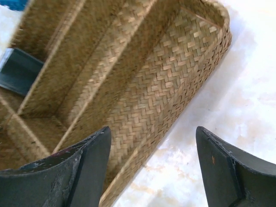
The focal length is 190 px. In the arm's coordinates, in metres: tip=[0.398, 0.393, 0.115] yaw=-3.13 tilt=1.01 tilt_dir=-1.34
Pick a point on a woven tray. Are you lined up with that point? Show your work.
Woven tray: at (222, 33)
Where the gripper would land if lowered straight down: (180, 127)
Offset right in the image ≈ 0.055 m
Offset up in the image ≈ 0.093 m
Image right, in the arm's axes = (cos(yaw), sin(yaw)) = (cos(-3.13), sin(-3.13)) = (-1.000, -0.012)
Image up, in the arm's axes = (-sin(yaw), cos(yaw)) = (0.012, -1.000)
Move = offset right × image right + offset up × image up = 0.055 × (-1.000, -0.012) + 0.093 × (0.012, -1.000) = (-0.054, -0.094) m
Target = tip + move = (0.398, 0.393) + (-0.054, -0.094) = (0.344, 0.299) m
Distance to move = √((-0.054)² + (-0.094)²) = 0.108 m
Lined up (within 0.02 m)? 0.108 ≥ 0.02, so no
